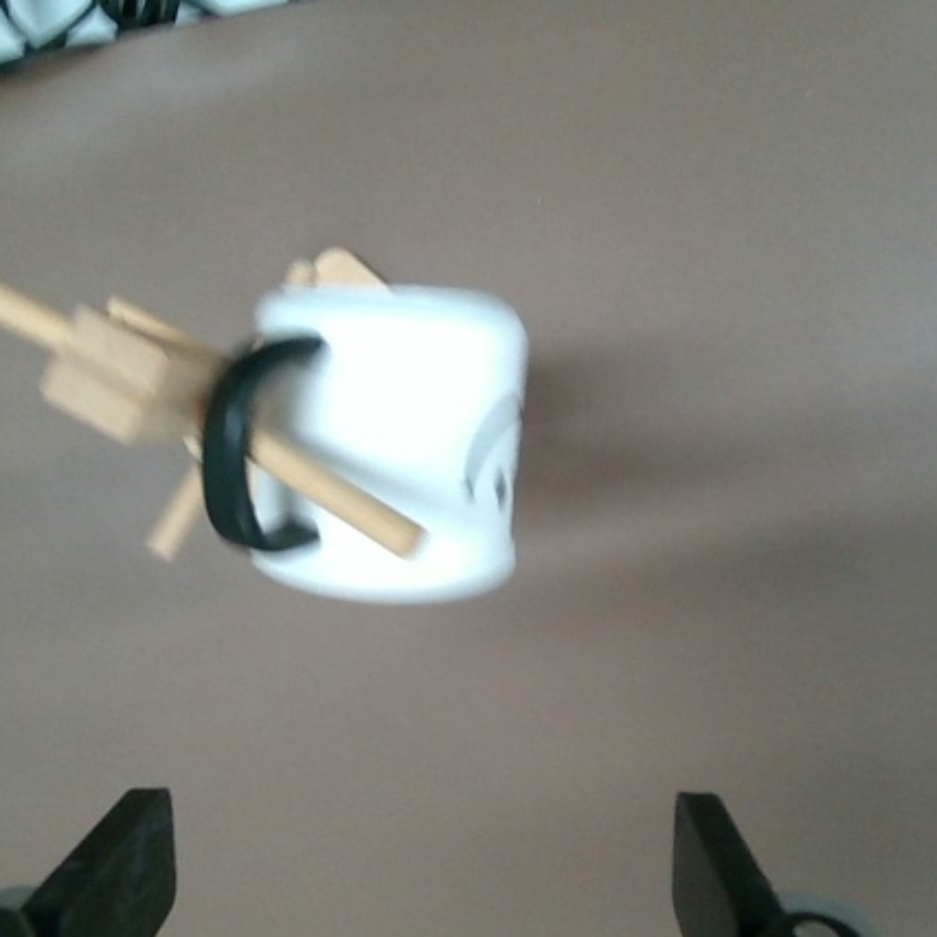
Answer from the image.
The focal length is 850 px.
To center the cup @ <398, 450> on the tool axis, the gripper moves 1.3 centimetres to the left and 7.4 centimetres up.
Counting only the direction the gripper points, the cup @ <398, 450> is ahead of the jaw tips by 9.0 centimetres.
